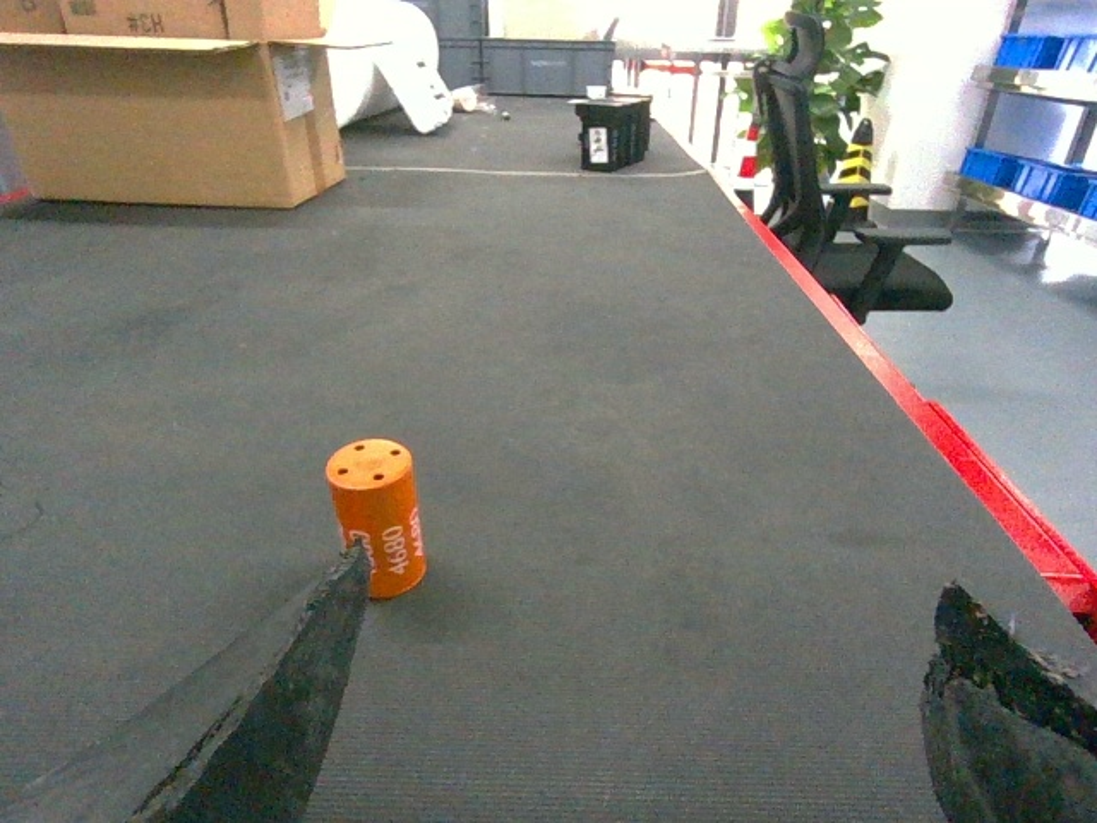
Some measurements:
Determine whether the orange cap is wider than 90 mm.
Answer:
No.
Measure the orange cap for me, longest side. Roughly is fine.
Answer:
Physically, the orange cap is about 88 mm in length.
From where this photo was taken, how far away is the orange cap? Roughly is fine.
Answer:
The orange cap has a depth from the camera of 356 mm.
